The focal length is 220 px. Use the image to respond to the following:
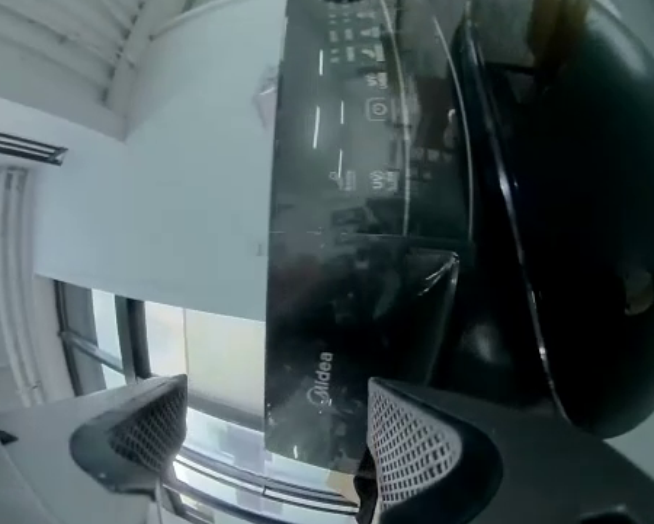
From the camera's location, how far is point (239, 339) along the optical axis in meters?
1.399

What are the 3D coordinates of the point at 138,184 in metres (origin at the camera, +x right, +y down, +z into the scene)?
(-1.209, -0.546, 1.080)

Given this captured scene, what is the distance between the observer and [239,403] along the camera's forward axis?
1.419 metres

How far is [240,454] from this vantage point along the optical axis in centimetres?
140.8

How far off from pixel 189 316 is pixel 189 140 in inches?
49.38

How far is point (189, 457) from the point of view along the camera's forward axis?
1416mm

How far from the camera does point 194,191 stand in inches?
41.66

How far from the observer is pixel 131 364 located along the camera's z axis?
1.390 m

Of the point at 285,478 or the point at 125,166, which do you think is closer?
the point at 125,166

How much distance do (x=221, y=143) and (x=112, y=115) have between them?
992 millimetres

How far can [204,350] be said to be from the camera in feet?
4.697

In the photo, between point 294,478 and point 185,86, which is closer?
point 185,86

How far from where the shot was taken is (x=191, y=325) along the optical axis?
1.436m

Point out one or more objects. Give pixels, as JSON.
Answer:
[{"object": "detergent drawer", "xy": [343, 329]}, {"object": "round dark door", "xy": [555, 197]}, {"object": "control panel", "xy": [358, 69]}]

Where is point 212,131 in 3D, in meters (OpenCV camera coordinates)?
(-0.610, -0.757, 1.039)

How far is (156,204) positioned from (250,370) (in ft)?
4.280

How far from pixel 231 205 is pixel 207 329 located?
0.970m
